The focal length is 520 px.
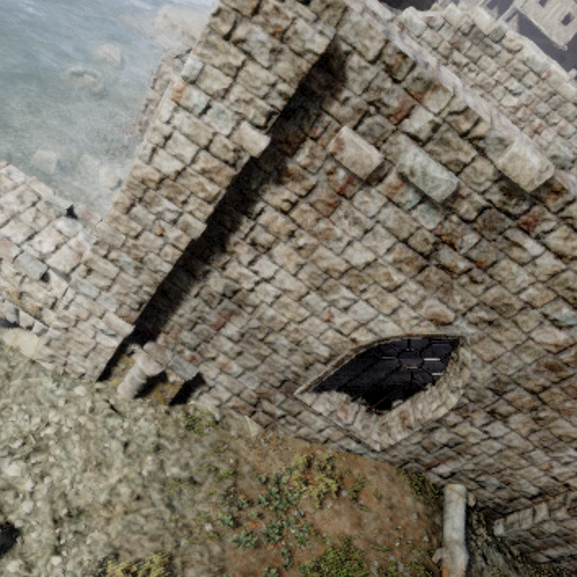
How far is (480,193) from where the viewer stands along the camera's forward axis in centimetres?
659

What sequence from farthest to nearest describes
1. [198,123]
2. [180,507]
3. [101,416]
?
[101,416] > [180,507] > [198,123]

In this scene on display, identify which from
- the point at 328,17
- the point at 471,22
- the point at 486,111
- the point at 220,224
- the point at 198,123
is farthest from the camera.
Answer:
the point at 471,22

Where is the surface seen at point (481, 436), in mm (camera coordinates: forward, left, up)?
(9348, -3487, -2629)

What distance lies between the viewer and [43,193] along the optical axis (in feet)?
36.2

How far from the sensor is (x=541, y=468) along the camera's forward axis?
9.51 metres

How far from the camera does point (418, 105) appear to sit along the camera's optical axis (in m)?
6.15

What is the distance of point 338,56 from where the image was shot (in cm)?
608

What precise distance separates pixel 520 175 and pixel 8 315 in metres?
9.65

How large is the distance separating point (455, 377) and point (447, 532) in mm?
3040

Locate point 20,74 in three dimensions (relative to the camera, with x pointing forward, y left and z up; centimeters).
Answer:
(1919, 976, 788)

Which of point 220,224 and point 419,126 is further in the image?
point 220,224

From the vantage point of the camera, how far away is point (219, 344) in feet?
32.0

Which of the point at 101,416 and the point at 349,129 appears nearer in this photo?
the point at 349,129

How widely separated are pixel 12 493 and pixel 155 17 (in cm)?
2398

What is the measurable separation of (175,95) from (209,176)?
3.78 ft

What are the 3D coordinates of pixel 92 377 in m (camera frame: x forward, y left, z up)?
(10.98, 4.00, -1.79)

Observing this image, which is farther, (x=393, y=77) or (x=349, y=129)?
(x=349, y=129)

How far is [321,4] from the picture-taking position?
5790 millimetres

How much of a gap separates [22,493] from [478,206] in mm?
8612

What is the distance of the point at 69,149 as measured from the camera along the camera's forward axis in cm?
1732

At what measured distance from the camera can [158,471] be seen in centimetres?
988

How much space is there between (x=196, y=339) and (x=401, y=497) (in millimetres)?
4920
